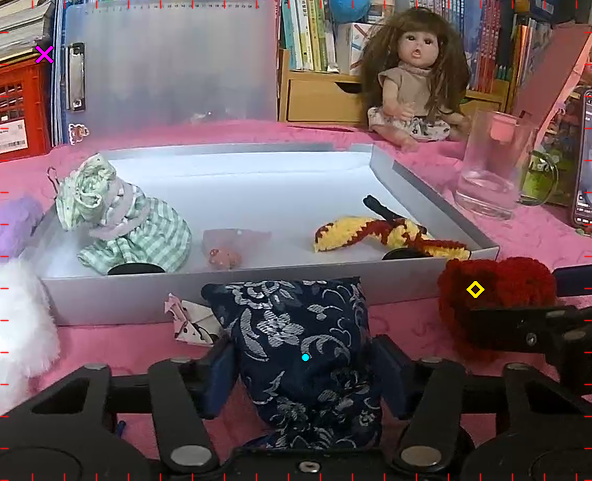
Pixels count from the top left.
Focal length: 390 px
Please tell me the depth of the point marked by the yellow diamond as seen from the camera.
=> 189 millimeters
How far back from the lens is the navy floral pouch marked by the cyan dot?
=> 130 millimeters
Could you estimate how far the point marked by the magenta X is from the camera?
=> 430 millimeters
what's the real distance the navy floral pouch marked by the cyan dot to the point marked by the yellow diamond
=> 110 millimeters
